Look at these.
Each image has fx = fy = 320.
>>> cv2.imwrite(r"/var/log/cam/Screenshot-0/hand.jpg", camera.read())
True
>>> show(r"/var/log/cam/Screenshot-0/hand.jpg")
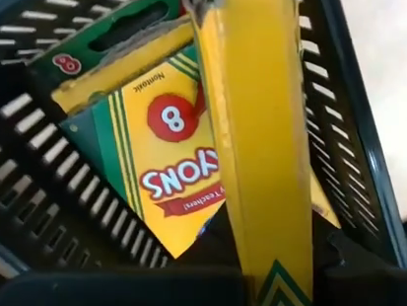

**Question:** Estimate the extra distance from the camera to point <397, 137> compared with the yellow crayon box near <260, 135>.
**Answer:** 3.6 in

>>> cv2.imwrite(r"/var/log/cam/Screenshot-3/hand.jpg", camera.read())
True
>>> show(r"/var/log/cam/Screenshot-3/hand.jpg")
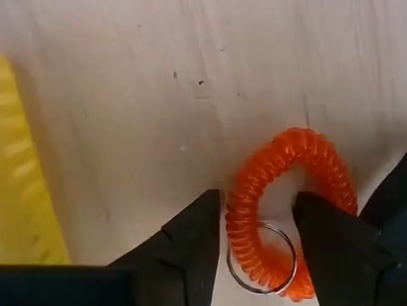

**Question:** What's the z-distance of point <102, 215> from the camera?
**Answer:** 4.4 in

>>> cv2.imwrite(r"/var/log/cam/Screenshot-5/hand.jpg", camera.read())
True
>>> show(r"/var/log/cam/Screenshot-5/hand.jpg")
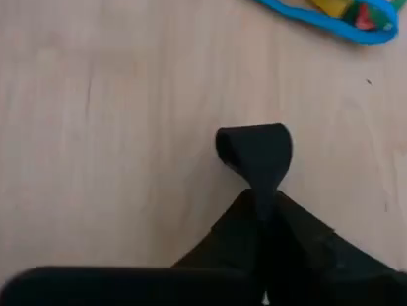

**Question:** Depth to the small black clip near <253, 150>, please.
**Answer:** 3.8 in

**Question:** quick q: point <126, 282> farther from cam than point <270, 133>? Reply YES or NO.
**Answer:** NO

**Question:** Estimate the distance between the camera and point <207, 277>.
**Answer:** 1.4 in

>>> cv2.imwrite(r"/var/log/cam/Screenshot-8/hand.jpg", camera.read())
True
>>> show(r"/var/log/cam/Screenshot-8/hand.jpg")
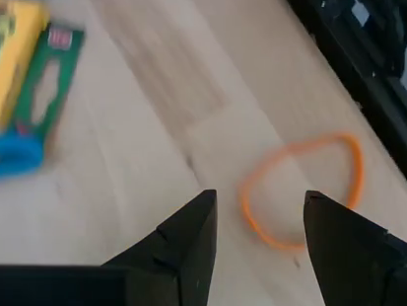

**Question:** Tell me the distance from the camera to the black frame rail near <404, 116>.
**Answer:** 6.5 in

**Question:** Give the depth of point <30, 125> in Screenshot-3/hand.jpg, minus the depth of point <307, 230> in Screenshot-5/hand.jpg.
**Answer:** 1.3 in

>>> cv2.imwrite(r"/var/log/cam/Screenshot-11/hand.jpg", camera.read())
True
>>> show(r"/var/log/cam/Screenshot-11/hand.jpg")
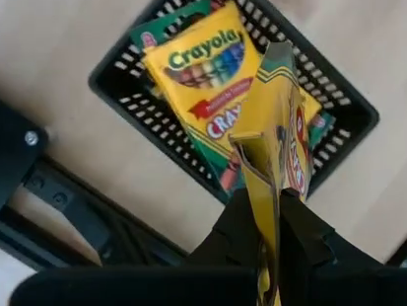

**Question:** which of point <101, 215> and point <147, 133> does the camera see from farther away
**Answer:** Point <101, 215>

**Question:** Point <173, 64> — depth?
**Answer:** 7.6 in

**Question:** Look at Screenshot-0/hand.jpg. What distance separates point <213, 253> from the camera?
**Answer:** 2.5 in

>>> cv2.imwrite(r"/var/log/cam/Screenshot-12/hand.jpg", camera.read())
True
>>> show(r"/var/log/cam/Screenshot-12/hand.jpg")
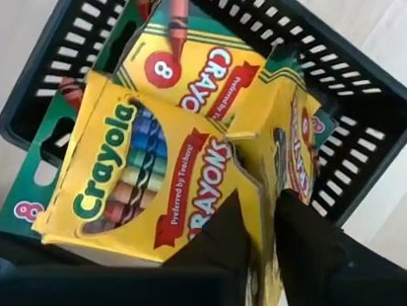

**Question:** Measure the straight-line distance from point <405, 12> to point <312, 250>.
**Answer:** 7.0 in

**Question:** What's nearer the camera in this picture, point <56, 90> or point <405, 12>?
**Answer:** Point <56, 90>

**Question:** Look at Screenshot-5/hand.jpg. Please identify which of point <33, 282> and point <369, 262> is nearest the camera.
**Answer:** Point <33, 282>

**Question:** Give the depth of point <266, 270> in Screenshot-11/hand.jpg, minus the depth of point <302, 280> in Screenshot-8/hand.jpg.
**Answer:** -2.6 in

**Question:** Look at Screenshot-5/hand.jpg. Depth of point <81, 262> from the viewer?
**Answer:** 4.0 in

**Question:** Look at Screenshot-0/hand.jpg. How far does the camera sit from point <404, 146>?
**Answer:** 5.6 in

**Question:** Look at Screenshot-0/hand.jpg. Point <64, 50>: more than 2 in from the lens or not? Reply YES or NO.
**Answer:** YES

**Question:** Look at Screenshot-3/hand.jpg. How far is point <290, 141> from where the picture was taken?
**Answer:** 3.6 in

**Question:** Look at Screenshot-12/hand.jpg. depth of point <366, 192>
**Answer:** 5.7 in

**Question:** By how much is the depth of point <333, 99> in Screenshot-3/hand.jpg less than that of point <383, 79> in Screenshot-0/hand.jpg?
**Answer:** 1.4 in

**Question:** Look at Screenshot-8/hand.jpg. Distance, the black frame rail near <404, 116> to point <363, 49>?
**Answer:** 1.7 in

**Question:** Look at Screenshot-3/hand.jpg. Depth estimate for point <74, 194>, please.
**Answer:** 4.4 in

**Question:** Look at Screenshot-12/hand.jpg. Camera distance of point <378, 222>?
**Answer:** 8.5 in

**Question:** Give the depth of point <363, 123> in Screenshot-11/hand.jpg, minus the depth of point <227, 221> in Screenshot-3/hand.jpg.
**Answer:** 3.9 in

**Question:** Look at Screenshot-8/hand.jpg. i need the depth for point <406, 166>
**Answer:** 6.5 in

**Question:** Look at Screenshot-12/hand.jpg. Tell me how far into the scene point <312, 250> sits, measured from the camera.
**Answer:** 2.6 in

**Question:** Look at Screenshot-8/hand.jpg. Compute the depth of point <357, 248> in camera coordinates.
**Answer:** 2.6 in

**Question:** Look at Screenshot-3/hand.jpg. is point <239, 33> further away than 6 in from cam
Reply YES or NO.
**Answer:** NO

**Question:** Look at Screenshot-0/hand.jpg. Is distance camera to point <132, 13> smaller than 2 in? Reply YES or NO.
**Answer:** NO

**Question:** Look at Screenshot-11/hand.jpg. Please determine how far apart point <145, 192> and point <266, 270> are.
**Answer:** 7.8 in

